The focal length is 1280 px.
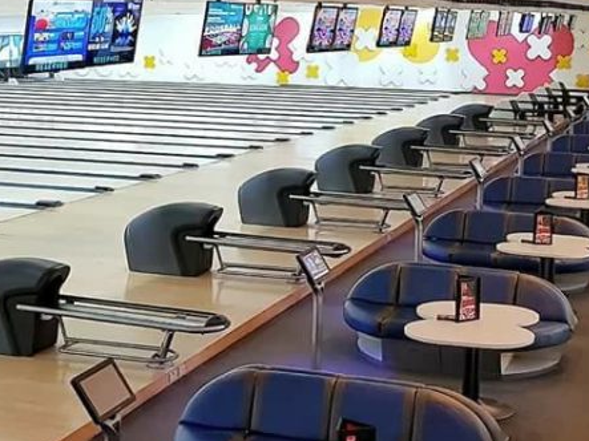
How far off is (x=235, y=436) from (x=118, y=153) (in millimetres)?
10597

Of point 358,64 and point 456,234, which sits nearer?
point 456,234

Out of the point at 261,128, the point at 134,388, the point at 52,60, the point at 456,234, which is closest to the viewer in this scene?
the point at 134,388

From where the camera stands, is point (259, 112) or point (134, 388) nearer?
point (134, 388)

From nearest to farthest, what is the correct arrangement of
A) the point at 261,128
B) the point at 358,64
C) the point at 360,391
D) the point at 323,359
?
1. the point at 360,391
2. the point at 323,359
3. the point at 261,128
4. the point at 358,64

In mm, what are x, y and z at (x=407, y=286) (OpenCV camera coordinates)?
(585, 343, 6794)

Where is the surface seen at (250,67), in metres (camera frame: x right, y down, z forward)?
(-0.95, -3.34, 27.79)

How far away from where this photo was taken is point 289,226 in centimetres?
1001

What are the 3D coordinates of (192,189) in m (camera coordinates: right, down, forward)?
(-0.99, -0.30, 12.38)

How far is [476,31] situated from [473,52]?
2346mm

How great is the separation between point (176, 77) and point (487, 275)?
70.8 feet

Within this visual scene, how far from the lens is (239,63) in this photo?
27.8 m

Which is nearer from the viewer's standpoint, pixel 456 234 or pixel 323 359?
pixel 323 359

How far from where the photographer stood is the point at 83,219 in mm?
10293

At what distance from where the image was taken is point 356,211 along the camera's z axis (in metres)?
11.0

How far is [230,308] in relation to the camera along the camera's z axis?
24.1 ft

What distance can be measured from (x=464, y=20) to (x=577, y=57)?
3272 millimetres

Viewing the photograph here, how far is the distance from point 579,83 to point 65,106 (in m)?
12.8

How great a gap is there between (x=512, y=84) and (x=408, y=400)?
2439cm

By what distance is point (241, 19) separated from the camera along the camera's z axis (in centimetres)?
1762

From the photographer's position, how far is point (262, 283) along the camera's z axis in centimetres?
807

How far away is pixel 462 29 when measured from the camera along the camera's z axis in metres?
27.2

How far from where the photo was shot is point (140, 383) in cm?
588
